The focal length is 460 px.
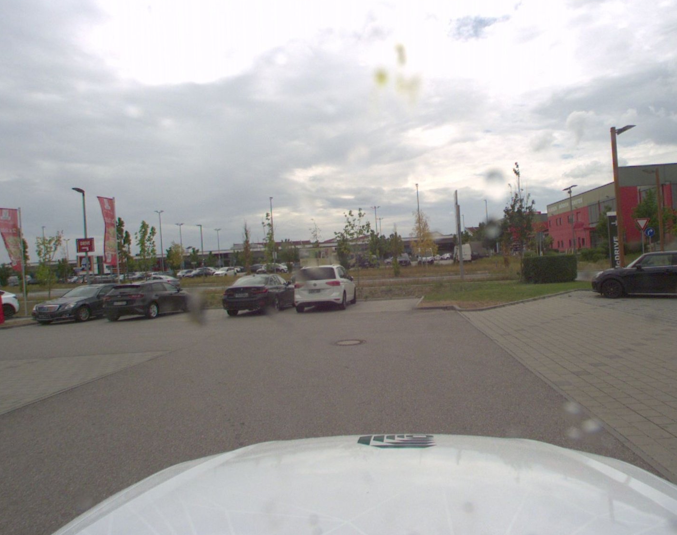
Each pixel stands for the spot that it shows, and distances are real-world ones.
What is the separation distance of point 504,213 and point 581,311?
12.9 metres

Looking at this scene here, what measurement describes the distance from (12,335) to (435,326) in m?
13.4

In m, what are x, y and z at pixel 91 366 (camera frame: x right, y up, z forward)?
(-4.05, -1.63, 8.31)

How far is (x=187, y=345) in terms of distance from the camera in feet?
33.3

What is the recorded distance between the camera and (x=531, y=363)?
6443mm

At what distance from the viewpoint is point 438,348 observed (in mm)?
7898

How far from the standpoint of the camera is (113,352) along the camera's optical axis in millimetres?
9954

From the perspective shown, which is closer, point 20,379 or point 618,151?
point 20,379

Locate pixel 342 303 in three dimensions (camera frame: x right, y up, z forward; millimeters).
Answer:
(236, -1256, 16624)

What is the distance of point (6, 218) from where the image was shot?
3182 centimetres

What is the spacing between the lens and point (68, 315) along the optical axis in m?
19.0

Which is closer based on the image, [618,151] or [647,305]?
[647,305]

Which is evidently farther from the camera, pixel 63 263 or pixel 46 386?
pixel 63 263

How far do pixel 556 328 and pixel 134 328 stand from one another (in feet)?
40.1

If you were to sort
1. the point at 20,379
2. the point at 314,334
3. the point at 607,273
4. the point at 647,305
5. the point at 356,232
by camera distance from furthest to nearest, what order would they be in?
the point at 356,232, the point at 607,273, the point at 647,305, the point at 314,334, the point at 20,379

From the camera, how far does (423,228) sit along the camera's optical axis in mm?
52700

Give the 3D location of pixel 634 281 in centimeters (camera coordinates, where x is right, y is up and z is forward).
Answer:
(929, -45, 1355)

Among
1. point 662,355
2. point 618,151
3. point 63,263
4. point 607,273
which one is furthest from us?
point 63,263

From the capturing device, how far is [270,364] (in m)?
7.46

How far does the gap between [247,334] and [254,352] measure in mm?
2652

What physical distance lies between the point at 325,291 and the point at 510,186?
12.1m

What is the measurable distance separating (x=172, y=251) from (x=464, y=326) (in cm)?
5774

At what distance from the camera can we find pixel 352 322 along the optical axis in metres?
12.4
